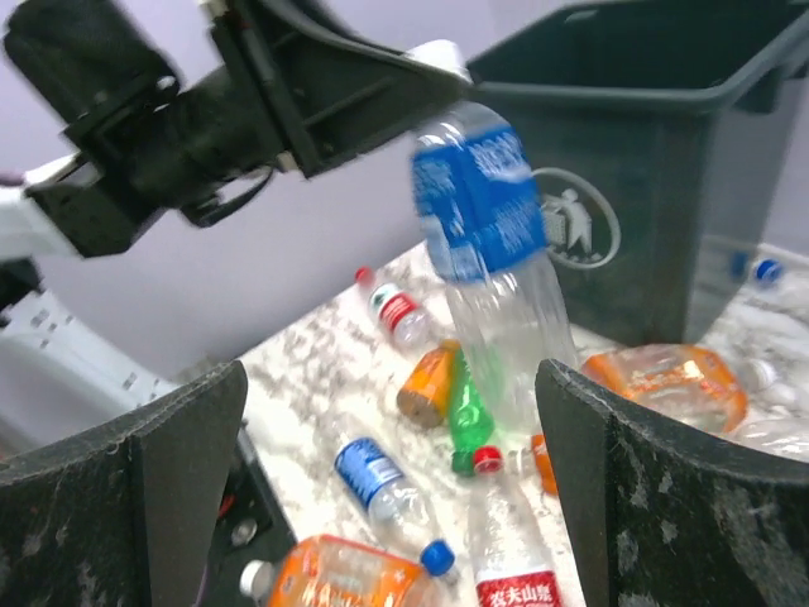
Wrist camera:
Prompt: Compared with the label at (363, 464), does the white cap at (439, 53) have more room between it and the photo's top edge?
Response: No

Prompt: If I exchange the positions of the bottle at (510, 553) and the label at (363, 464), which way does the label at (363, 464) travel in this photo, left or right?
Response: Right

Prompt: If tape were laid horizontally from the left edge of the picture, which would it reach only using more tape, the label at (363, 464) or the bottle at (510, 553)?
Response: The bottle

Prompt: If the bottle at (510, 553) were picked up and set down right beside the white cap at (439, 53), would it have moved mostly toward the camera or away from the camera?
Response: Toward the camera

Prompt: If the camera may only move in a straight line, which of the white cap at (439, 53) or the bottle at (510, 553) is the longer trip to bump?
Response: The bottle

